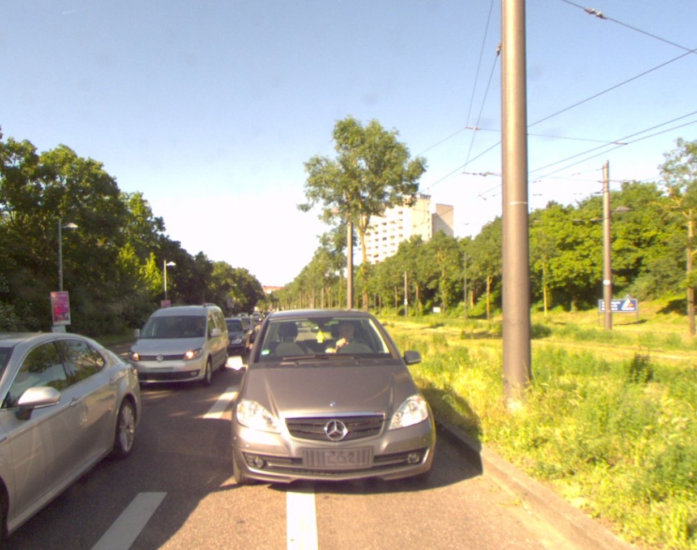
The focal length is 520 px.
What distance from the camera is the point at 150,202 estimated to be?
54.7 metres

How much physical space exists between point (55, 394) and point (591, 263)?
51.4m

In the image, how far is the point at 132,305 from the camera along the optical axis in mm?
44226

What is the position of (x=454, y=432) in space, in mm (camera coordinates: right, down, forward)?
(1217, 1917, 6388)

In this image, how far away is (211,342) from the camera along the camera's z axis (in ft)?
36.8

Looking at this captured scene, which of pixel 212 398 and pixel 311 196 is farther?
pixel 311 196

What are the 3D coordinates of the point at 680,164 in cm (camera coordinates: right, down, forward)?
(1280, -425, 2318)

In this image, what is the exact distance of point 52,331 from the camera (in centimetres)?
2695

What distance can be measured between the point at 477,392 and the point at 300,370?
3.34m

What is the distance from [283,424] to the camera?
13.6ft

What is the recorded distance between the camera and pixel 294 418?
4.15m

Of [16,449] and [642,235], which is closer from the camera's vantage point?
[16,449]

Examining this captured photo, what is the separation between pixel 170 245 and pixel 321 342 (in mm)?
55036

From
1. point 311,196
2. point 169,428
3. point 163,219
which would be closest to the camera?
point 169,428

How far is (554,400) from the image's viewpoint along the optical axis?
6.88m

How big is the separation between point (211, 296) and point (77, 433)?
237 ft

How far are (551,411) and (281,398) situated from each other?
3471 millimetres

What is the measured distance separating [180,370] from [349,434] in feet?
22.3

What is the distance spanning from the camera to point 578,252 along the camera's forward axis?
168 ft

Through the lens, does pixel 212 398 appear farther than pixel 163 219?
No

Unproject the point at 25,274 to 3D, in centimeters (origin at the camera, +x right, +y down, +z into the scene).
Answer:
(-1835, -10, 2671)

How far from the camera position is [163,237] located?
181ft

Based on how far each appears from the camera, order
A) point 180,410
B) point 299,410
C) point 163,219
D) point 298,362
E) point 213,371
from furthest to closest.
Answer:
point 163,219 > point 213,371 > point 180,410 > point 298,362 > point 299,410
